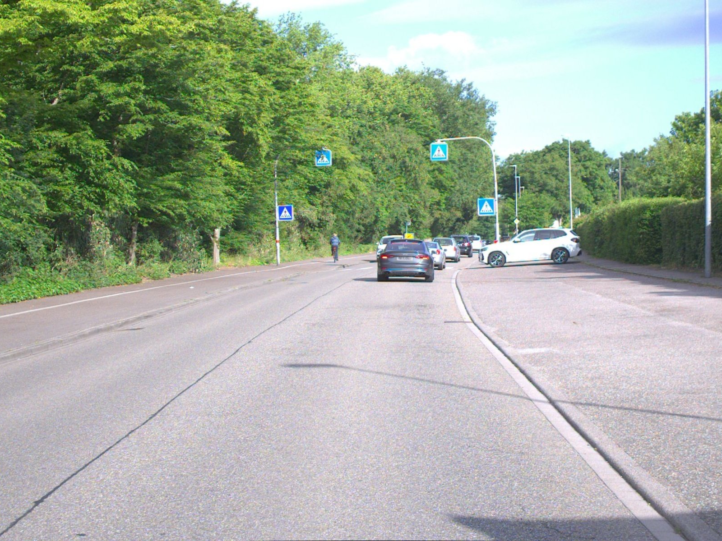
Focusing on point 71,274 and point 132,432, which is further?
point 71,274

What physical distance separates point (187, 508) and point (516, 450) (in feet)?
9.92

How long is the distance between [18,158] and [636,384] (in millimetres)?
24513

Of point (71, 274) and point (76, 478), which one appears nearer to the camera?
point (76, 478)

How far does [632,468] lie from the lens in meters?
10.1

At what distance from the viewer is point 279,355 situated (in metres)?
20.2

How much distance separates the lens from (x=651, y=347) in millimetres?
19462

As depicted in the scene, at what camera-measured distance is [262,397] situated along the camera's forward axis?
48.7 ft

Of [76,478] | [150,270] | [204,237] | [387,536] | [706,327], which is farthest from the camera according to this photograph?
[204,237]

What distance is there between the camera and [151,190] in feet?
185

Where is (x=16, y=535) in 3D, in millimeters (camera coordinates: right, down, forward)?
(-1850, 1417, 8326)

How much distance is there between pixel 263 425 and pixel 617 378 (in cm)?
463

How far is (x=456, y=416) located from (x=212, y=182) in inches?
1877

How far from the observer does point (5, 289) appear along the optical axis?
118ft

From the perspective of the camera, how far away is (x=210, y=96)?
4786 centimetres

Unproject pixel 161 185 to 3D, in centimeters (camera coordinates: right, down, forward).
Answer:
(-715, -302, 5542)

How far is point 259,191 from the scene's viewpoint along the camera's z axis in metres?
77.0

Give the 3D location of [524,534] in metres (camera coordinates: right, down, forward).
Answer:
(0.86, 1.39, 8.15)

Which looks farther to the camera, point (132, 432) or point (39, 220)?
point (39, 220)

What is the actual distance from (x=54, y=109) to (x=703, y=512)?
38107 mm

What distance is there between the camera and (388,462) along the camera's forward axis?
10.5 metres

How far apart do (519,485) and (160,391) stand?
693 cm

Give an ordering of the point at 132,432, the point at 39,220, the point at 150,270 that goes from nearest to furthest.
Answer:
the point at 132,432
the point at 39,220
the point at 150,270
